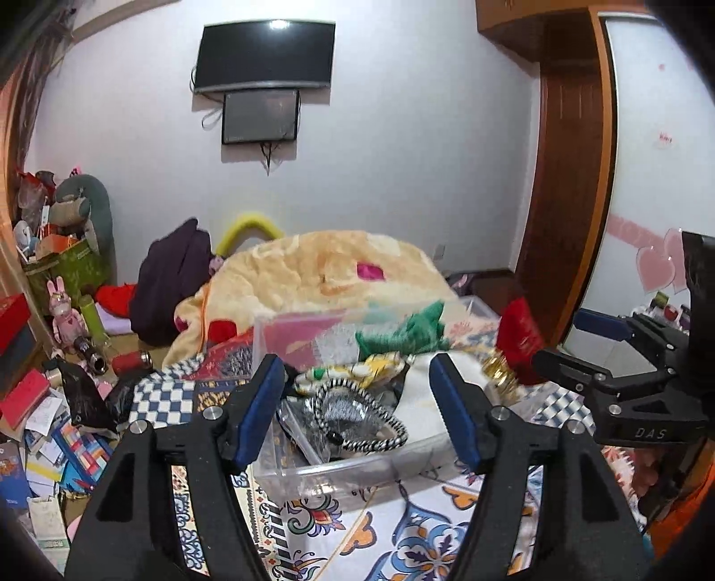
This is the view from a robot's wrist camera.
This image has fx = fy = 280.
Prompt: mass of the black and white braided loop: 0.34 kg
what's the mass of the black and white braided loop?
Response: 0.34 kg

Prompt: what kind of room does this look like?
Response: It looks like a cluttered bedroom or living space in a home.

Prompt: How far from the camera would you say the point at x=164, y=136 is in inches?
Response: 40.9 inches

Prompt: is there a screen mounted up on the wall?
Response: Yes, there's a dark flat screen mounted high on the wall.

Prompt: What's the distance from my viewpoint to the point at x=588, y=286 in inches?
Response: 41.0 inches

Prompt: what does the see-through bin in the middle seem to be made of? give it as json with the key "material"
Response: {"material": "clear plastic"}

